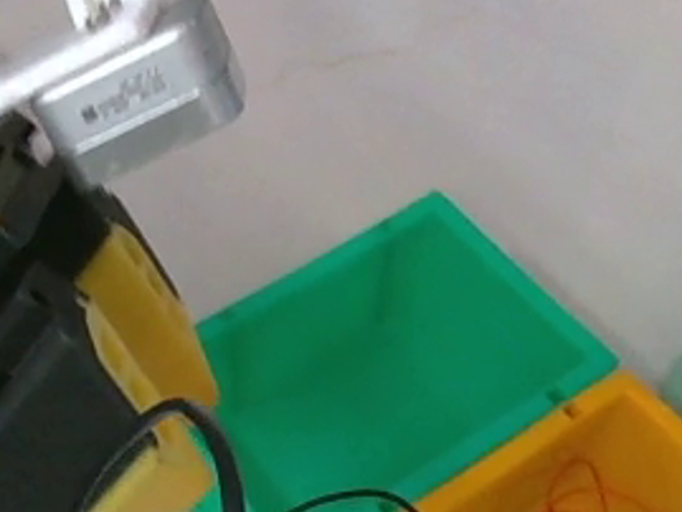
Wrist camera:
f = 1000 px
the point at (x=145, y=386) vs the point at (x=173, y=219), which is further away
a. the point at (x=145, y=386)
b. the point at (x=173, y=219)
b
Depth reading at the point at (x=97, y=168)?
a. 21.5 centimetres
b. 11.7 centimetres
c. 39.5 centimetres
a
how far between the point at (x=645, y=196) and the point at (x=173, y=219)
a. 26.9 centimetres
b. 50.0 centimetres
a
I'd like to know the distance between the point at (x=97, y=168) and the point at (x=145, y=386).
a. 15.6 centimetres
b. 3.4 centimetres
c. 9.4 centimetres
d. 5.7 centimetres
d
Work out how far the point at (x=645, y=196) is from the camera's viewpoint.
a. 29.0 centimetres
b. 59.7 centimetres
b
